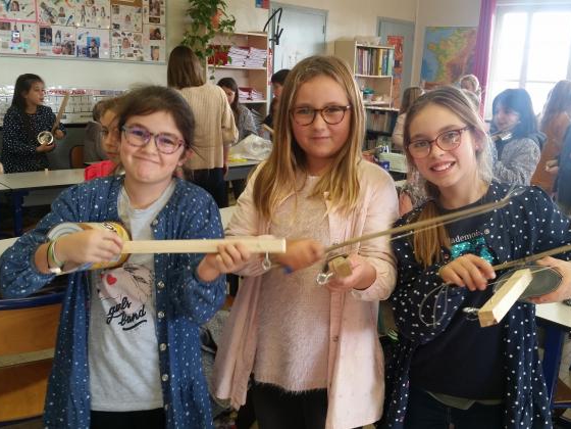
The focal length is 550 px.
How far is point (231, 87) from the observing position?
566 centimetres

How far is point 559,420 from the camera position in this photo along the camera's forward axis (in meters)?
2.22

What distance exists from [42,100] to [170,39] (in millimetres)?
1704

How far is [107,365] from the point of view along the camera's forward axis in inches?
50.3

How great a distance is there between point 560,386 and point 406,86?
740 cm

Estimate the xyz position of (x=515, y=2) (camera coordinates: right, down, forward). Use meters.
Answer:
(3.32, -3.06, 7.79)

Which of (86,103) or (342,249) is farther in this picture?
(86,103)

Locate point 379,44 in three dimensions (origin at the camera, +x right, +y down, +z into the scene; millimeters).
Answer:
(1429, -2570, 8280)

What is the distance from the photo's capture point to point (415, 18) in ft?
28.7

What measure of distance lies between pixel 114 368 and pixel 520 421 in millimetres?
916

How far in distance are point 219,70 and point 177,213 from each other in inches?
217

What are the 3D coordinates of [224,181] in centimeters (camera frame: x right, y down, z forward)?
(-46, -25, 427)

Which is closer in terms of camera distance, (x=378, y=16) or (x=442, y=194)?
(x=442, y=194)

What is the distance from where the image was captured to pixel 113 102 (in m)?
1.49

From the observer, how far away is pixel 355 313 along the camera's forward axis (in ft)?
4.00

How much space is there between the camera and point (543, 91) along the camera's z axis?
25.7 feet

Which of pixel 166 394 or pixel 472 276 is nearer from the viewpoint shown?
pixel 472 276

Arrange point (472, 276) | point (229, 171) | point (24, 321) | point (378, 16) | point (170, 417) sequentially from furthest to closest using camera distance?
point (378, 16) > point (229, 171) > point (24, 321) > point (170, 417) > point (472, 276)

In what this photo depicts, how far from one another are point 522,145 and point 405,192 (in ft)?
3.90

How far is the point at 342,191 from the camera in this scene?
124cm

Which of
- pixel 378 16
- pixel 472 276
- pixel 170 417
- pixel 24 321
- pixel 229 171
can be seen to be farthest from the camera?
pixel 378 16

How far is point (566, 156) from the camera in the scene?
12.9ft

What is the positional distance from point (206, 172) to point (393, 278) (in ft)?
9.87
